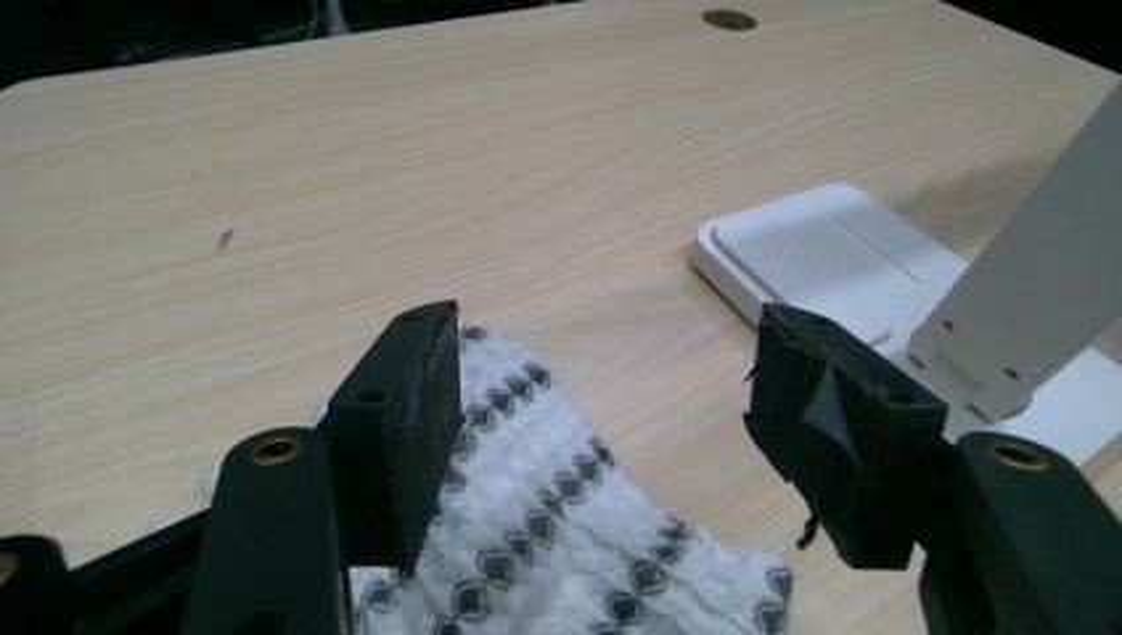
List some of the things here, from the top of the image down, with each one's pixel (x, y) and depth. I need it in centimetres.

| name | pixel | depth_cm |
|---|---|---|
| white desk lamp | [1004, 337] | 18.0 |
| white patterned cloth | [538, 527] | 16.3 |

